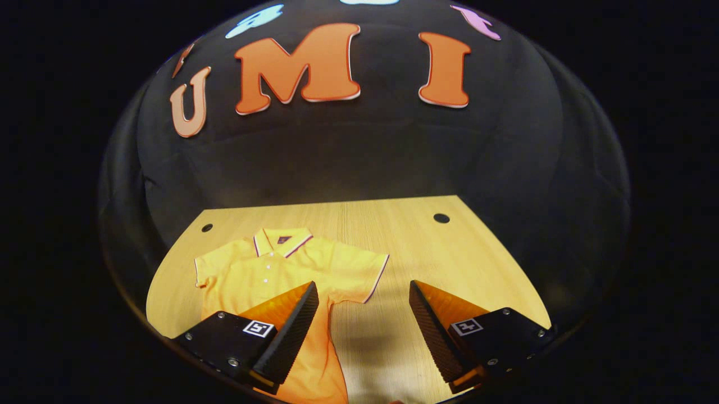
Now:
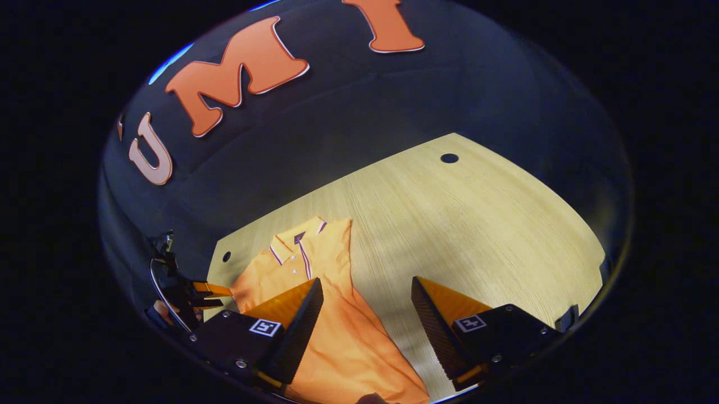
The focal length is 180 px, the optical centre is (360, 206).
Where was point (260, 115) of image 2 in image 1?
[300, 118]
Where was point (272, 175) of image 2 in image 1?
[284, 176]
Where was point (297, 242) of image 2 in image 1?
[281, 243]
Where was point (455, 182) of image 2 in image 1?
[438, 240]
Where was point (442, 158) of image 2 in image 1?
[435, 216]
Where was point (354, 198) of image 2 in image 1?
[345, 224]
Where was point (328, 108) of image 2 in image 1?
[361, 139]
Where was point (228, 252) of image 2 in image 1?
[210, 224]
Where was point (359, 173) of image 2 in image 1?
[358, 203]
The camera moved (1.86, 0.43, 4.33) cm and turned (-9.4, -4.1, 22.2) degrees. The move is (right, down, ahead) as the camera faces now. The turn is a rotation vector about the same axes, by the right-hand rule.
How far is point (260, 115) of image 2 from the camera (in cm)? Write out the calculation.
Match in image 1: (300, 118)
Lens distortion: too large to triangulate
Estimated depth ≈ 33.9 cm
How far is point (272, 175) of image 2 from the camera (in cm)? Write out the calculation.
Match in image 1: (284, 176)
Lens distortion: too large to triangulate
Estimated depth ≈ 49.4 cm
